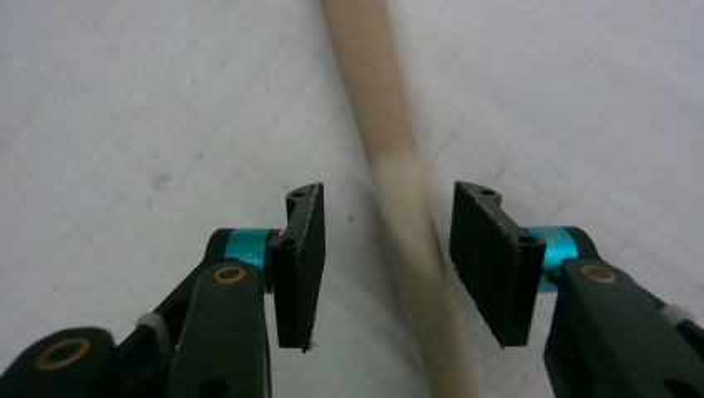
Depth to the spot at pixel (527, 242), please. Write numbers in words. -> sixty-seven millimetres
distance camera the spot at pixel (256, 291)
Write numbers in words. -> sixty-three millimetres
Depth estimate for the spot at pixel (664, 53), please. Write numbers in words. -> one hundred seven millimetres
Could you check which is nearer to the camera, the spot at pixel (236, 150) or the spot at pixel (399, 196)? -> the spot at pixel (399, 196)
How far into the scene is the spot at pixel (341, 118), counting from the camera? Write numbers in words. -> one hundred thirty-one millimetres
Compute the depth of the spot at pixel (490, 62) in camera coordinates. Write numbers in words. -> one hundred twenty-one millimetres
